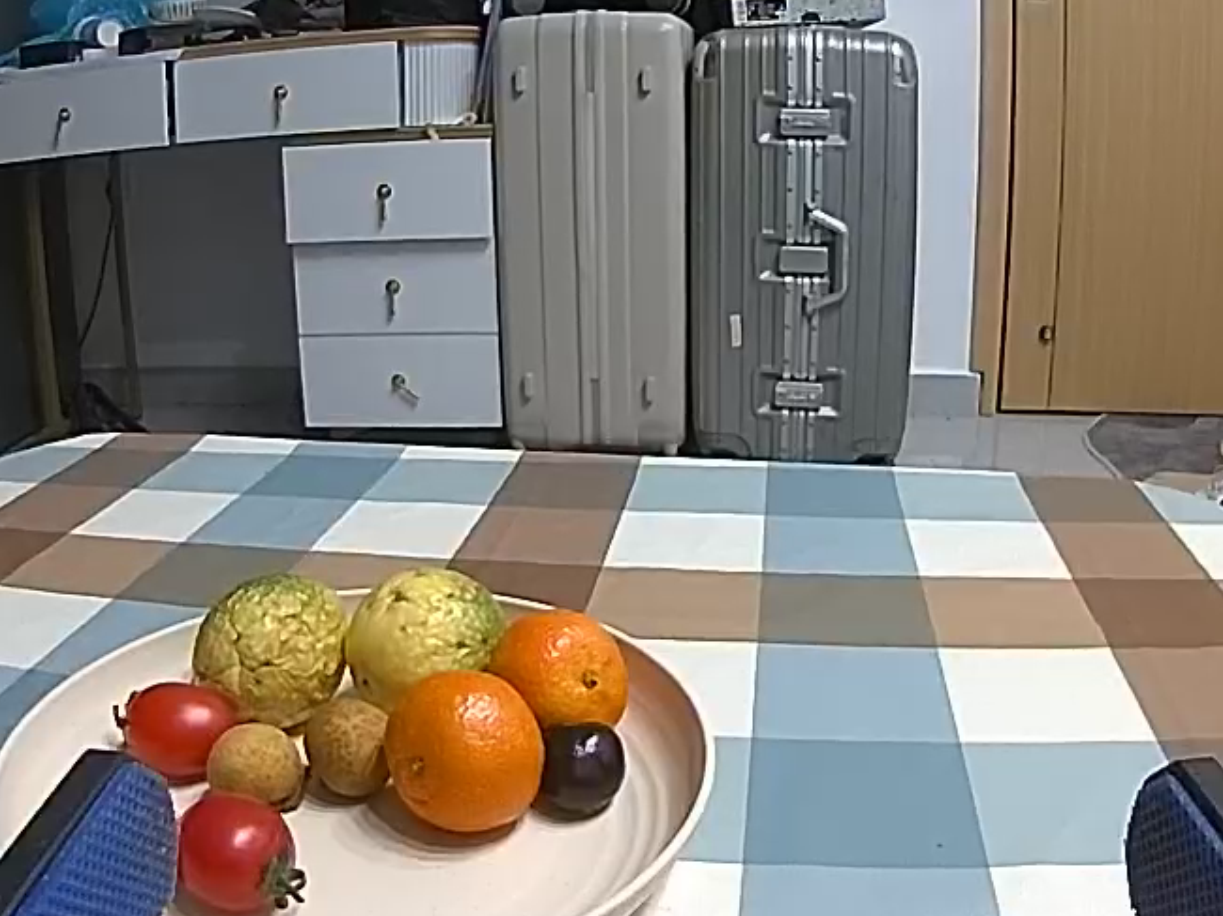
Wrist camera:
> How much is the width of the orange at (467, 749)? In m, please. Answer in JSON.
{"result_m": 0.039}
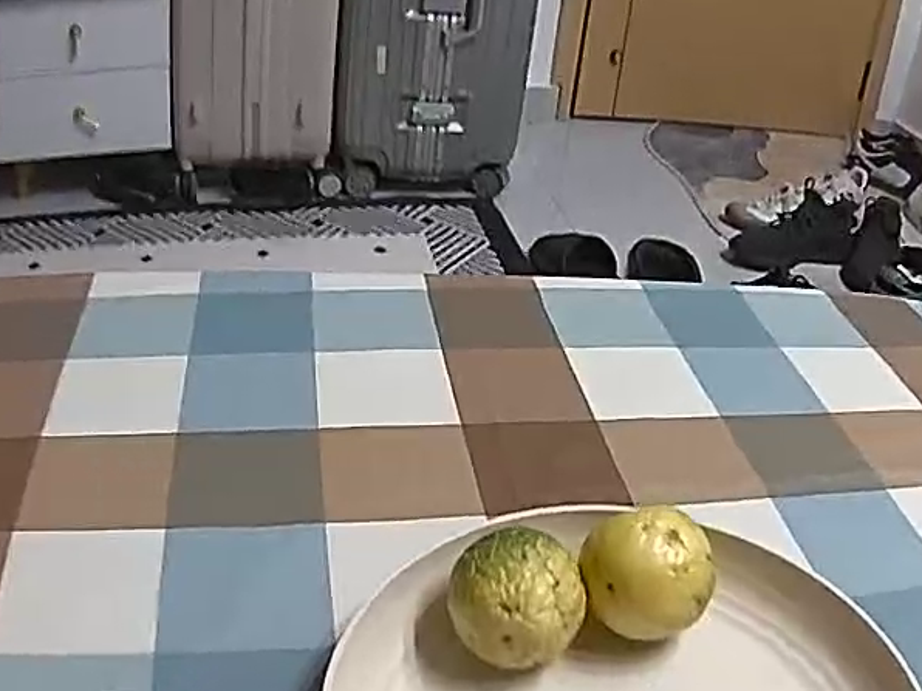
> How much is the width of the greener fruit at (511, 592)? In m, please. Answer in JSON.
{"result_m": 0.042}
